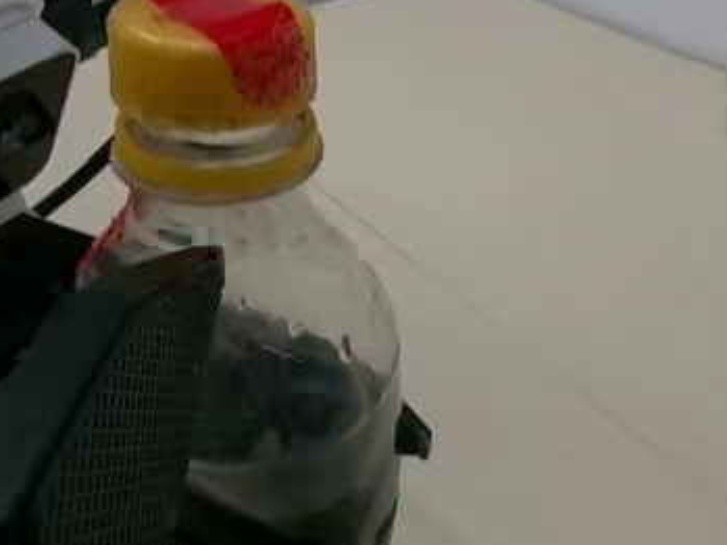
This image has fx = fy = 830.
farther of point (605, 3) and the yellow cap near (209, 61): point (605, 3)
